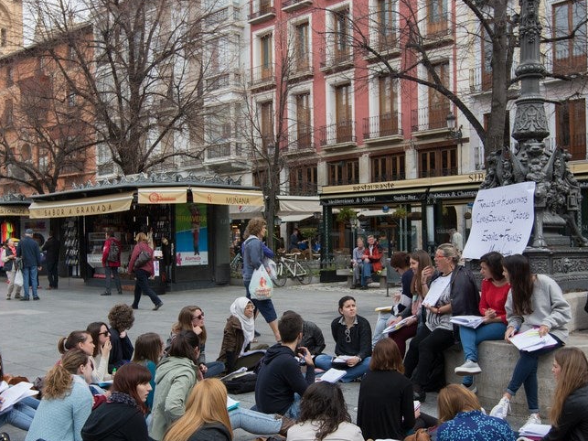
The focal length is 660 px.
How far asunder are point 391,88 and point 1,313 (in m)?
22.9

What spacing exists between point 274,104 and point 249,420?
32026mm

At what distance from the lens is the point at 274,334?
10.0 m

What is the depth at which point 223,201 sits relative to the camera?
17.6m

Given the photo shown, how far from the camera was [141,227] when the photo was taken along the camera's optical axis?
61.0 feet

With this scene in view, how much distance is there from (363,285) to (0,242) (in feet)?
52.2

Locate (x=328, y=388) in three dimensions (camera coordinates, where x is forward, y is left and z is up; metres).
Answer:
(3.53, -0.19, -0.91)

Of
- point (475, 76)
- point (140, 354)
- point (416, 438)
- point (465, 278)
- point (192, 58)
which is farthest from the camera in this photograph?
point (475, 76)

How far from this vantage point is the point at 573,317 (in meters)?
6.60

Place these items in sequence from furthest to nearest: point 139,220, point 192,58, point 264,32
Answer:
point 264,32 > point 192,58 > point 139,220

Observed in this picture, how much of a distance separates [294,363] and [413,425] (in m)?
1.09

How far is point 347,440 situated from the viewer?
135 inches

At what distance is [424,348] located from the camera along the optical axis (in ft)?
20.8

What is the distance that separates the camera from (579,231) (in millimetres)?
7365

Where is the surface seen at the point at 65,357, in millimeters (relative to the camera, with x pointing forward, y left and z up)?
(4523, 1585, -949)

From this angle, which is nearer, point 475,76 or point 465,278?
point 465,278

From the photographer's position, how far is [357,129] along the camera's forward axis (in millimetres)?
33547

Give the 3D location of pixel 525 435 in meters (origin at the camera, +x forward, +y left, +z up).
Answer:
(4.51, -1.60, -1.49)

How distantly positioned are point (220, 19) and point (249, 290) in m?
18.9

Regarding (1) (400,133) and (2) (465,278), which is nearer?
(2) (465,278)

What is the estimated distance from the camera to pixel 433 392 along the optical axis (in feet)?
21.1

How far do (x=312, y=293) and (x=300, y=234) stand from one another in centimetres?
1700

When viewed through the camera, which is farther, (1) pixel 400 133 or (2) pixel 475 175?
(1) pixel 400 133
